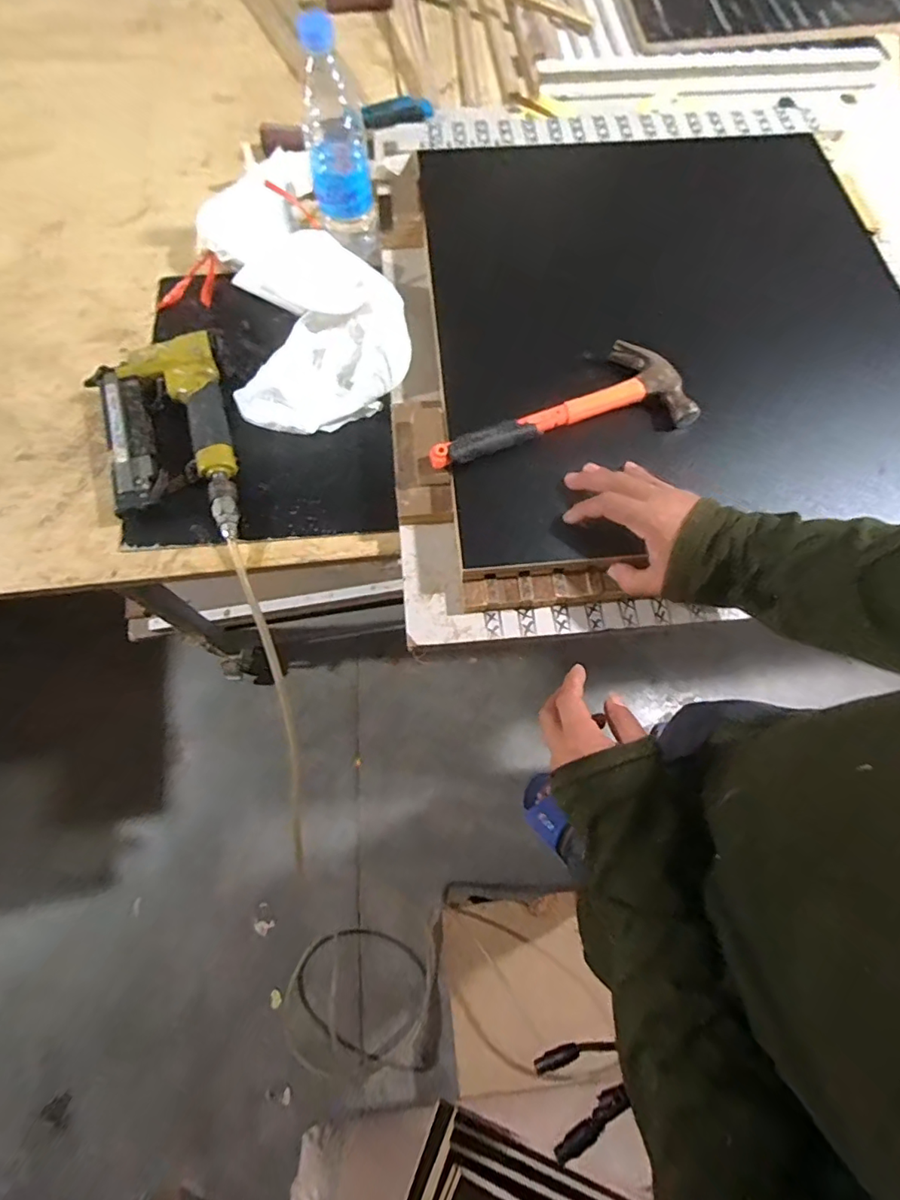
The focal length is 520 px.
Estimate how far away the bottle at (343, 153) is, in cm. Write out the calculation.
Endpoints: (317, 9), (352, 251)
Physical span: about 27.2 cm
Span in the image = sqrt((352 - 317)^2 + (251 - 9)^2) = 245 px
Distance = focal length * physical span / span in the image = 520 * 27.2 / 245 = 57.7 cm
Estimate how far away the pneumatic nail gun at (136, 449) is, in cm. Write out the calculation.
Endpoints: (181, 334), (229, 542)
Physical span: about 21.9 cm
Span in the image = sqrt((229 - 181)^2 + (542 - 334)^2) = 213 px
Distance = focal length * physical span / span in the image = 520 * 21.9 / 213 = 53.5 cm
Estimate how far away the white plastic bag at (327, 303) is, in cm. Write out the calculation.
Endpoints: (277, 150), (345, 426)
Physical span: about 33.0 cm
Span in the image = sqrt((345 - 277)^2 + (426 - 150)^2) = 284 px
Distance = focal length * physical span / span in the image = 520 * 33.0 / 284 = 60.4 cm
